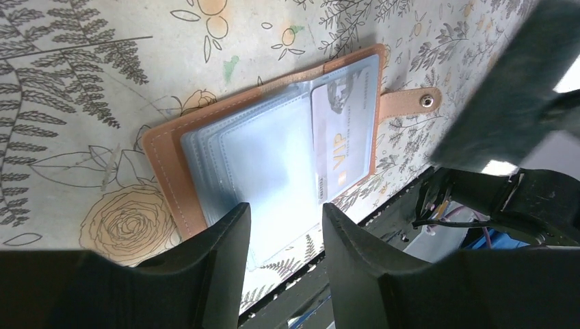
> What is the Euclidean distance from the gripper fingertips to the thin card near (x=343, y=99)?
7.5 centimeters
